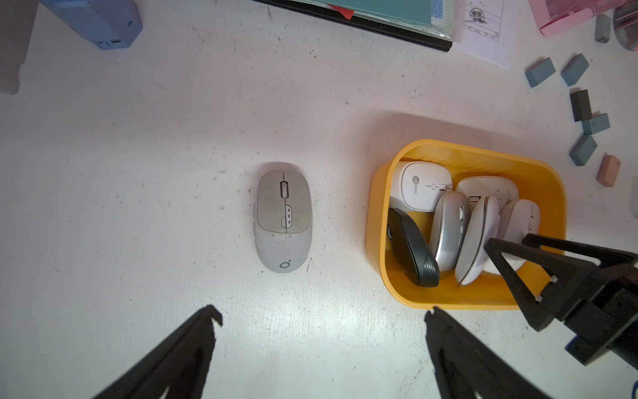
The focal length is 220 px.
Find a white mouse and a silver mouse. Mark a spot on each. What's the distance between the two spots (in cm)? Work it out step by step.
White mouse: pixel (282, 205), depth ≈ 23.4 cm
Silver mouse: pixel (450, 222), depth ≈ 27.0 cm
Offset in the image plane ≈ 19.8 cm
Depth offset = 27.0 − 23.4 = 3.6 cm
Distance = √(offset in the image plane² + depth offset²) = √(19.8² + 3.6²) = 20.1 cm
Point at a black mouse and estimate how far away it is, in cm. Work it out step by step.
Pixel: (415, 258)
Opposite edges: (395, 256), (425, 240)
Apparent size = √((425 − 395)² + (256 − 240)²) = 34 px
Actual size ≈ 3.6 cm
Depth = focal length × actual size ÷ apparent size = 220 × 3.6 ÷ 34 = 23.3 cm
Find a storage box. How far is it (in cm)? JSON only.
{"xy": [466, 161], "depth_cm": 26.8}
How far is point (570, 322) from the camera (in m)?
0.19
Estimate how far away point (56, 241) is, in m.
0.22
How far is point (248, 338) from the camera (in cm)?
25.4
